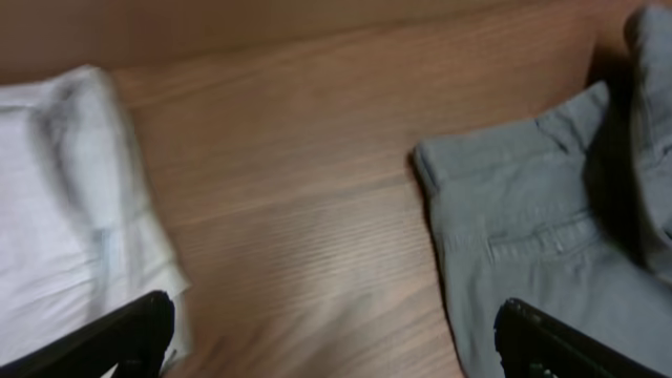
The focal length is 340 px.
Estimate the camera's range to the point at (606, 79). Roughly 36.2 cm from the viewpoint.
how far away is the point at (81, 316) from the point at (179, 168) It's about 13.0 cm.
distance from the point at (570, 216) to the point at (530, 290)? Roughly 8.1 cm in a straight line.
I'd like to know which is nearer the camera: the point at (143, 336) or the point at (570, 216). The point at (143, 336) is nearer.
How far back from the lens is the point at (414, 213)? Close to 30.0 cm.
